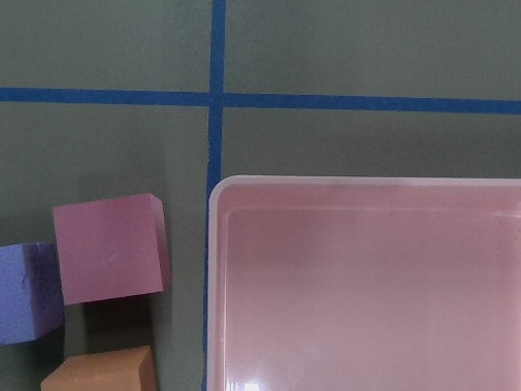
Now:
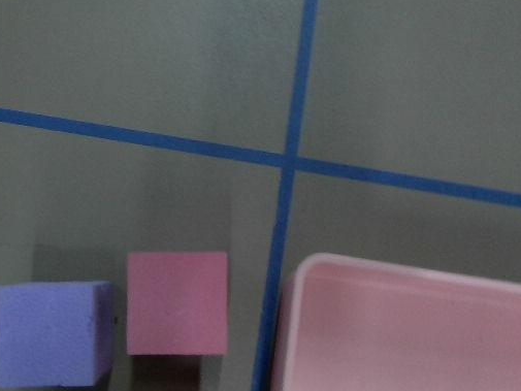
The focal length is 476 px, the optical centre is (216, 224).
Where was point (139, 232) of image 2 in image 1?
[74, 189]
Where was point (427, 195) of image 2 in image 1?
[358, 115]
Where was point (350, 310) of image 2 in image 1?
[292, 239]
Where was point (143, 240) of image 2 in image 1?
[79, 197]
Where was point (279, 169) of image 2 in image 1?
[206, 108]
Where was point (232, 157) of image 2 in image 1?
[157, 102]
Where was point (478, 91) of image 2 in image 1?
[399, 2]
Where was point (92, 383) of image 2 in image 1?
[34, 337]
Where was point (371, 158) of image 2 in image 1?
[298, 85]
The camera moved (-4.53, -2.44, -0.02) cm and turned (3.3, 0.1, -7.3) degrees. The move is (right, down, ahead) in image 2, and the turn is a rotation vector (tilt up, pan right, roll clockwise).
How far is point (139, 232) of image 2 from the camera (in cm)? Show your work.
In image 1: (74, 189)
Lens distortion: small
Corrected for the turn = (74, 189) rotated by (-3.3, -0.1, 7.3) degrees = (77, 199)
Disparity in x = 77 - 139 = -62 px
Pixels from centre = 77 - 216 = -139 px
Depth = (focal length * move right - pixels from centre * move ahead) / disparity = (476 * (-4.53) - (-139) * (-0.02)) / (-62) = (-2156.28 - 2.78) / (-62) = -2159.06 / (-62) = 34.8 cm
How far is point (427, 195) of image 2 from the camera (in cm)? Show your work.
In image 1: (358, 115)
Lens distortion: small
Corrected for the turn = (358, 115) rotated by (-3.3, -0.1, 7.3) degrees = (366, 162)
Disparity in x = 366 - 427 = -61 px
Pixels from centre = 366 - 216 = 150 px
Depth = (focal length * move right - pixels from centre * move ahead) / disparity = (476 * (-4.53) - 150 * (-0.02)) / (-61) = (-2156.28 - (-3)) / (-61) = -2153.28 / (-61) = 35.3 cm
